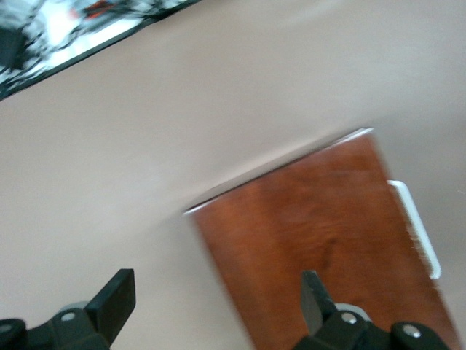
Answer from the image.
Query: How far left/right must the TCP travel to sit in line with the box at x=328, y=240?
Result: Around 13.1 cm to the right.
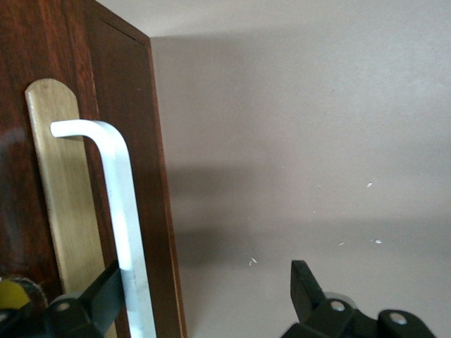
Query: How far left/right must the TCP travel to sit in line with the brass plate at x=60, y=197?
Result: Around 7.3 cm to the left.
